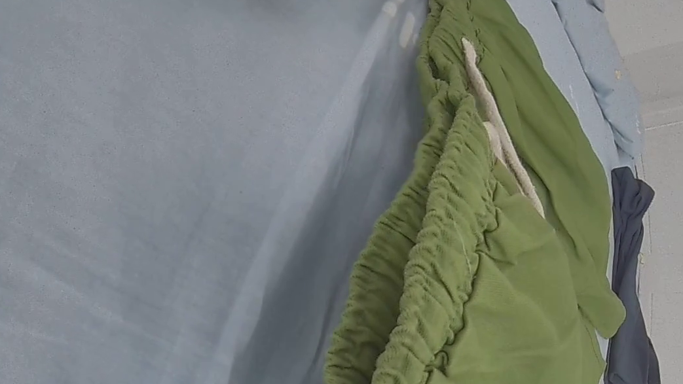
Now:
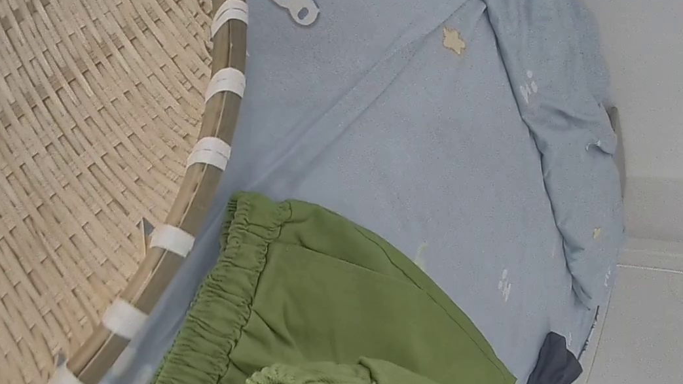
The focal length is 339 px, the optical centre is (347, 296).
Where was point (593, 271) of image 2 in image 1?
[627, 115]
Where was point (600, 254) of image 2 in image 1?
[625, 98]
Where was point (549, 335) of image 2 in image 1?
[614, 171]
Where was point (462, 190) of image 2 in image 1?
[522, 7]
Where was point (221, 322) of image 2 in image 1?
out of view
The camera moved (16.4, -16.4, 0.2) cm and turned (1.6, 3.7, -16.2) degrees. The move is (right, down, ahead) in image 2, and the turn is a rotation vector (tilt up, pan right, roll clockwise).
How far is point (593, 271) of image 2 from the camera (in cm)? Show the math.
In image 1: (627, 115)
Lens distortion: too large to triangulate
Estimated depth ≈ 67.3 cm
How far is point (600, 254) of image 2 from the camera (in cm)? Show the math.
In image 1: (625, 98)
Lens distortion: too large to triangulate
Estimated depth ≈ 65.1 cm
